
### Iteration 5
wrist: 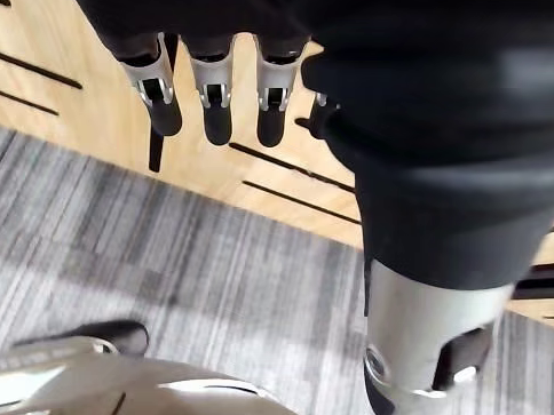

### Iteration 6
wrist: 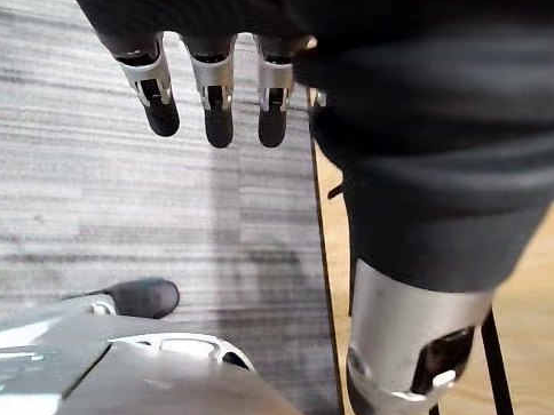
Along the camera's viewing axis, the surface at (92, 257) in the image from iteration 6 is 577 millimetres out.
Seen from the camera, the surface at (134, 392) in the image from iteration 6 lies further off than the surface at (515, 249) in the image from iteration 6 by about 76 millimetres.
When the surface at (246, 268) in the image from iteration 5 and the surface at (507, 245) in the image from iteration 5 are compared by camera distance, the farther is the surface at (246, 268) in the image from iteration 5.
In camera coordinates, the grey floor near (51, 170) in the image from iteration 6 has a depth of 597 millimetres.
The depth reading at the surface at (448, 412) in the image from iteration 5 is 765 millimetres.
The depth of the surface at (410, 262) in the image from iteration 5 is 78 millimetres.
